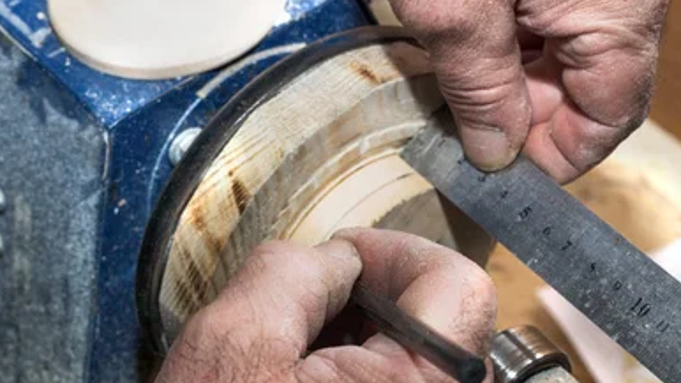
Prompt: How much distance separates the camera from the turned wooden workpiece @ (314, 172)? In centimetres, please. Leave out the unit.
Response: 69

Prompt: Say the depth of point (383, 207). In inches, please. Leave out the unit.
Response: 27

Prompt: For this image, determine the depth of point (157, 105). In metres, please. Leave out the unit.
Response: 0.70

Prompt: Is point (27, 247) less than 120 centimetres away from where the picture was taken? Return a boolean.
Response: true

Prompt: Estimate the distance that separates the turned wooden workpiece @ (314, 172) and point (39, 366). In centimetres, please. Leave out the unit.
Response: 15

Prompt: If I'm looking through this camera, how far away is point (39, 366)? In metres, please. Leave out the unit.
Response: 0.76

